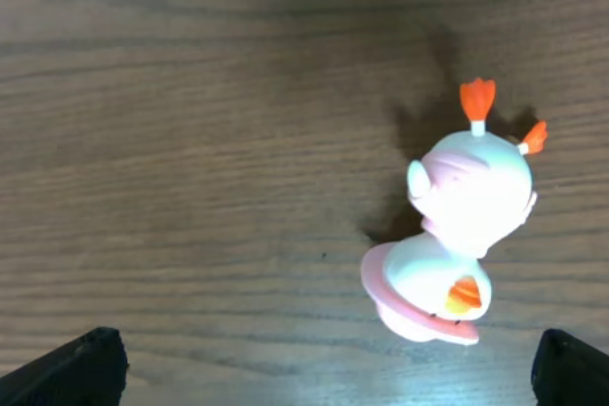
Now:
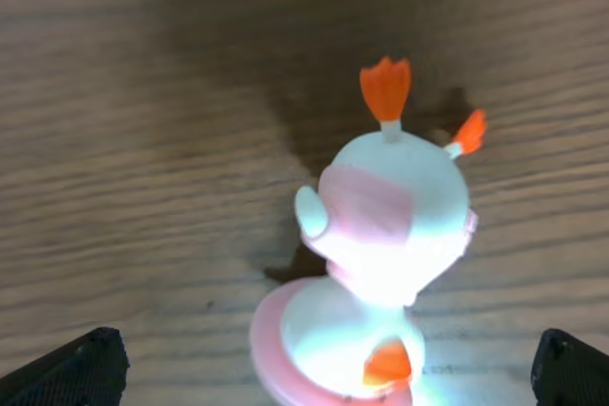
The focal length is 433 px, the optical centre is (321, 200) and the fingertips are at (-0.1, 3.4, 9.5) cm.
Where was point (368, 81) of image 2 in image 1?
[465, 92]
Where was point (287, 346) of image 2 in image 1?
[389, 277]
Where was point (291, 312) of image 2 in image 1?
[393, 254]
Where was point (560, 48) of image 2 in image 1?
out of view
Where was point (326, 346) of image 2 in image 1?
[421, 272]
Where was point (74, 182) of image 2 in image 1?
[238, 157]
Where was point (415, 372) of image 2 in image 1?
[483, 306]
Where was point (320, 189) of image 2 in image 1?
[424, 164]
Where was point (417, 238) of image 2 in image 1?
[492, 201]
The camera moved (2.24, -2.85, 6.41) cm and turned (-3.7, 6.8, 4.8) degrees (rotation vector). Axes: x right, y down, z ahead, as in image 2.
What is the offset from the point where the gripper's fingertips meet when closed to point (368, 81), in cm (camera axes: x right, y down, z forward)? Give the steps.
Match in image 1: (465, 92)
Lens distortion: small
With the camera's turn undone = (465, 92) rotated by (3.7, -6.8, -4.8) degrees = (402, 56)
Parallax in x = 402 − 368 = 34 px
Pixels from centre = 402 − 321 = 81 px
Depth = (focal length × move right − pixels from centre × move ahead) ÷ parallax = (433 × 2.24 − 81 × 6.41) ÷ 34 = (969.92 − 519.21) ÷ 34 = 450.71 ÷ 34 = 13.3 cm
Right of the camera = (x − centre x) × depth ÷ focal length = (368 − 321) × 13.3 ÷ 433 = 1.4 cm
Down from the camera = (y − centre y) × depth ÷ focal length = (81 − 200) × 13.3 ÷ 433 = -3.7 cm
Offset = (right, down, depth) − fingertips = (1.4, -3.7, 13.3) − (-0.1, 3.4, 9.5) = (1.5, -7.1, 3.8) cm
Between the fingers? no
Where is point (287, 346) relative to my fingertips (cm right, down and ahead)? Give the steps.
Match in image 1: (389, 277)
Lens distortion: small
With the camera's turn undone = (389, 277) rotated by (3.7, -6.8, -4.8) degrees = (342, 244)
Parallax in y = 244 − 346 = -102 px
Pixels from centre = 244 − 200 = 44 px
Depth = (focal length × move down − pixels from centre × move ahead) ÷ parallax = (433 × (-2.85) − 44 × 6.41) ÷ (-102) = (-1234.05 − 282.04) ÷ (-102) = -1516.09 ÷ (-102) = 14.9 cm
Right of the camera = (x − centre x) × depth ÷ focal length = (287 − 321) × 14.9 ÷ 433 = -1.2 cm
Down from the camera = (y − centre y) × depth ÷ focal length = (346 − 200) × 14.9 ÷ 433 = 5.0 cm
Offset = (right, down, depth) − fingertips = (-1.2, 5.0, 14.9) − (-0.1, 3.4, 9.5) = (-1.1, 1.6, 5.4) cm
Between the fingers? no
